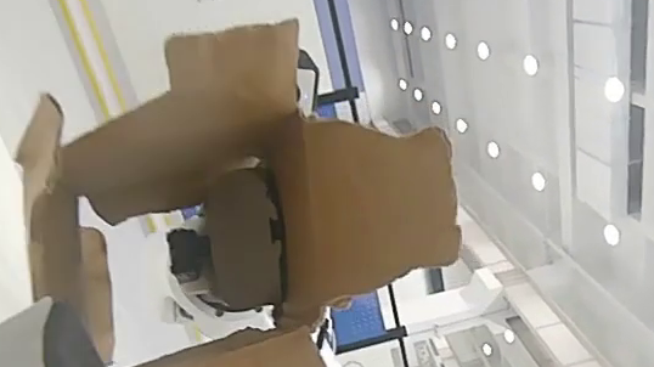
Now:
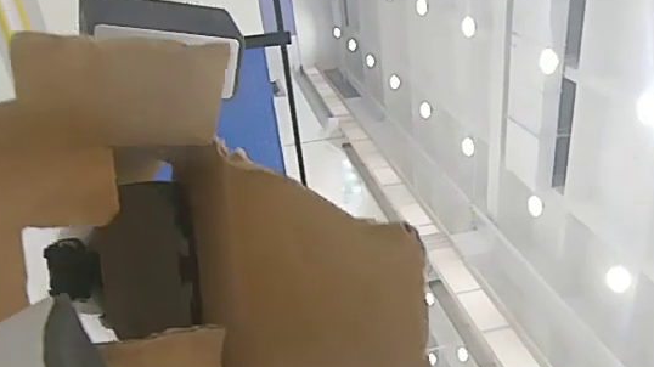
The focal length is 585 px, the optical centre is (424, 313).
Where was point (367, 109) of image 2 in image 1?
hidden
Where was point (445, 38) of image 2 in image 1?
[508, 78]
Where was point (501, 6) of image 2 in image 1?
[561, 41]
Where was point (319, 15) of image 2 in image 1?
[385, 70]
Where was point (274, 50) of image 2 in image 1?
[343, 105]
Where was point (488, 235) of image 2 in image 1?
[564, 267]
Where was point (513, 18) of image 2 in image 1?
[575, 52]
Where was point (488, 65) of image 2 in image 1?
[553, 99]
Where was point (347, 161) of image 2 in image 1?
hidden
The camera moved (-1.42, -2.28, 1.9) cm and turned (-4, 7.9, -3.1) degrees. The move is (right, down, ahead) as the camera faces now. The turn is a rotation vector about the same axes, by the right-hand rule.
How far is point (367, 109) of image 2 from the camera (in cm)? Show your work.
Same point in image 1: hidden, so can't triangulate
Depth by eye ≈ 823.7 cm
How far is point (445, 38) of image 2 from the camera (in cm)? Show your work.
Same point in image 1: (508, 78)
Lens distortion: small
With the camera's turn undone = (508, 78) rotated by (4, -7.9, 3.1) degrees = (442, 35)
Shift in x = 442 − 445 = -3 px, too small to triangulate
Depth by eye ≈ 689.0 cm
